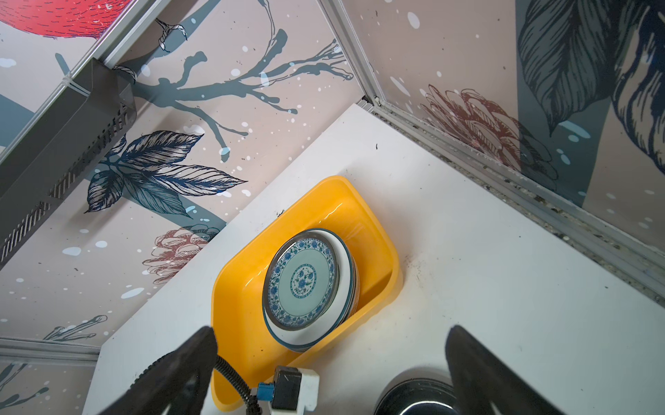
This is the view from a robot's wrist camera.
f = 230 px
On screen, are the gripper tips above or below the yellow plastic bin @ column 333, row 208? below
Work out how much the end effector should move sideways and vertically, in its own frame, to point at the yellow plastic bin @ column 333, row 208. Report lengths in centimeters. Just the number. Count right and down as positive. (0.3, 13.5)
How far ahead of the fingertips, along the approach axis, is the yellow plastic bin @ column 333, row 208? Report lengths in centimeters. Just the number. 37.1
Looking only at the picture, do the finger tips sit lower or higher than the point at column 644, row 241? lower
